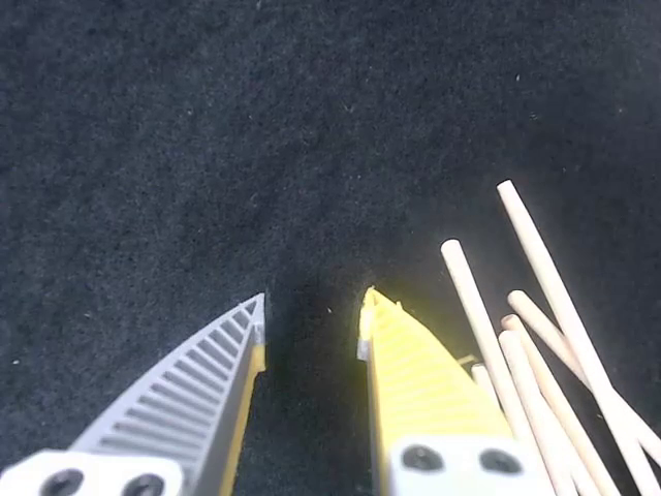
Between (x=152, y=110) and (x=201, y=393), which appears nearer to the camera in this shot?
(x=201, y=393)

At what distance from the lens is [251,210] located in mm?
138

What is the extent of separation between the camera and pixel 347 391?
5.51 inches

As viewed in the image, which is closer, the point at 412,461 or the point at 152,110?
the point at 412,461

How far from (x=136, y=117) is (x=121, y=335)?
63 millimetres

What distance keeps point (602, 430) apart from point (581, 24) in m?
0.127

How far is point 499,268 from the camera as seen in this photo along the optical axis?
5.71 inches

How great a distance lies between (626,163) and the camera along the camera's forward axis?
0.149m

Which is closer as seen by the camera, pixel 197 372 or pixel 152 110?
pixel 197 372

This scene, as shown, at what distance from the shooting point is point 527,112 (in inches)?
5.80

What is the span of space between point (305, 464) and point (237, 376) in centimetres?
5.1

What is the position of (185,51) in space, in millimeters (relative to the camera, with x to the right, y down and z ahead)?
(-39, -56, 137)

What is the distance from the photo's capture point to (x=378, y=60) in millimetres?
143

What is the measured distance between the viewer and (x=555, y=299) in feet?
0.471

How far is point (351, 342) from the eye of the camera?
14.0 centimetres

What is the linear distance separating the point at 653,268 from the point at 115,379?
0.549 feet

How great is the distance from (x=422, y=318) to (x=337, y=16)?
9.5cm

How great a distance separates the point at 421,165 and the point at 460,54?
0.037m

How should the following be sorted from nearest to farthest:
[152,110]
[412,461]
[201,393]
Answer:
[412,461]
[201,393]
[152,110]

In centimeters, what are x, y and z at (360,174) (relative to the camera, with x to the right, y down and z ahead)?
(1.3, -2.1, 14.2)

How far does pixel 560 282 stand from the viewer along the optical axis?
144 millimetres

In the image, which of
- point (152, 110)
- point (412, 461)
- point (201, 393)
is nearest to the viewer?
point (412, 461)

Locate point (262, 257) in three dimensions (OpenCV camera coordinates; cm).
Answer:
(-1.7, 0.5, 13.8)
